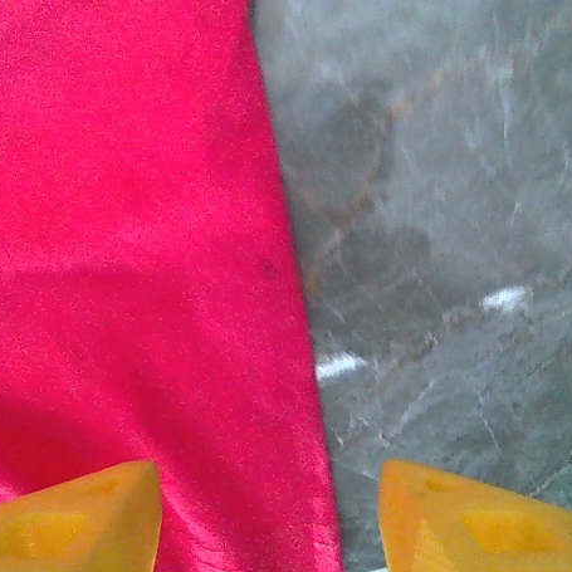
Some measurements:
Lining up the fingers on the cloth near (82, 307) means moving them 5 centimetres left and 1 centimetre up.
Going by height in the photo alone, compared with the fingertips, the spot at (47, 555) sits lower.
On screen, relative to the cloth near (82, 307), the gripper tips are lower.
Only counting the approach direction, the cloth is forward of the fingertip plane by 5 centimetres.
